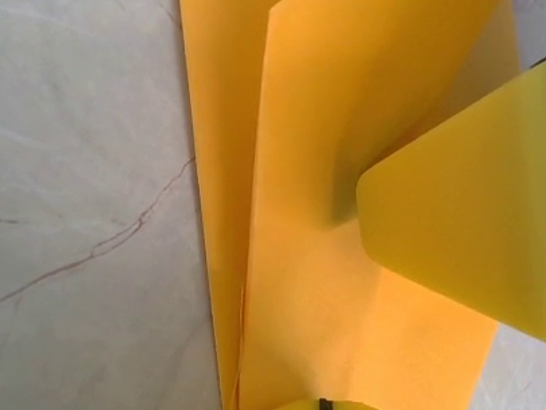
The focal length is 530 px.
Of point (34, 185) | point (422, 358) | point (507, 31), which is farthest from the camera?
point (507, 31)

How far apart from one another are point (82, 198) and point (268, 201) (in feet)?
0.094

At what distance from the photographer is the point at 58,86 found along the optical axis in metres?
0.070

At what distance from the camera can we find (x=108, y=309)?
74mm

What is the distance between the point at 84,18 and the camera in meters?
0.072

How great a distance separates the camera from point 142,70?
7.7cm

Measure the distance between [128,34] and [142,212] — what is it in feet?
0.080

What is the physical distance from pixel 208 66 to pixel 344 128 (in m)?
0.027

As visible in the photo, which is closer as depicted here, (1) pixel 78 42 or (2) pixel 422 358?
(1) pixel 78 42

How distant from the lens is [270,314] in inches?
3.46

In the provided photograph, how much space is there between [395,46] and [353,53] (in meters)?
0.010

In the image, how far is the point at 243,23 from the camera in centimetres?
8.4

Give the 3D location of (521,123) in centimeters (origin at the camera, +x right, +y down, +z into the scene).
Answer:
(2.9, -0.9, 5.9)

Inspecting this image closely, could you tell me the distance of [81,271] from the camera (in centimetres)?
7.2

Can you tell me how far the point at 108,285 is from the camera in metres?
0.074

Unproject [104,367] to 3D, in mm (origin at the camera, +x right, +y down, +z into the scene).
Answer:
(-23, 22, 73)

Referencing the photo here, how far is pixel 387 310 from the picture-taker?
103 mm

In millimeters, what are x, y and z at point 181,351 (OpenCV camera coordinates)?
(-14, 22, 80)

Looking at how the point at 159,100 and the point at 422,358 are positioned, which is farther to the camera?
the point at 422,358

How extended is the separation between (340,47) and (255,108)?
0.020m

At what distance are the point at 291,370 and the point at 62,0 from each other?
6.5 cm

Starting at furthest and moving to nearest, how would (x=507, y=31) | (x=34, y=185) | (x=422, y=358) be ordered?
(x=507, y=31) → (x=422, y=358) → (x=34, y=185)
